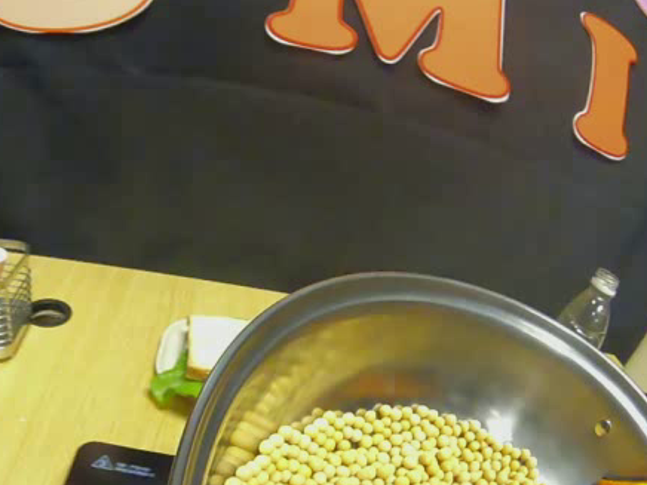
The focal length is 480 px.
Checking: how far is the sandwich @ (205, 352) from the surface at (201, 86) in inches?
13.1in.

Checking: how far is the surface at (306, 24) from the surface at (230, 312) in inches?
15.7in.

Checking: how far is the surface at (88, 30) from the surface at (202, 444) in inches?
20.5in.

Checking: how far is the surface at (313, 157) from the surface at (233, 278) in inches?
8.4in.

What distance separates the surface at (201, 86) from the camera in inches?
19.8in.

What's the depth to the sandwich @ (205, 352) in inches?
15.7in.

How far away does the surface at (202, 444) sit from the point where this was shot in inches?
4.8in.

Which is nearest the camera out of the surface at (306, 24) and the surface at (313, 157)?
The surface at (306, 24).

